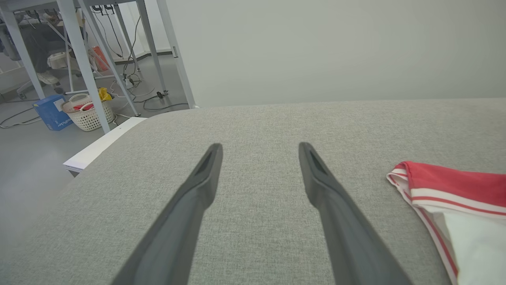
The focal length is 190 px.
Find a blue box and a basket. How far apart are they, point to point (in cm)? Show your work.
Blue box: pixel (51, 114), depth ~ 124.3 cm
Basket: pixel (85, 116), depth ~ 117.5 cm
Offset in the image plane ~ 31.5 cm
Depth offset = 124.3 - 117.5 = 6.8 cm
Distance = sqrt(offset in the image plane**2 + depth offset**2) = sqrt(31.5**2 + 6.8**2) = 32.2 cm
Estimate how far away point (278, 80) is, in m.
0.634
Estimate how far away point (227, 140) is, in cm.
32.2
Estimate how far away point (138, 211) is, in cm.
23.0
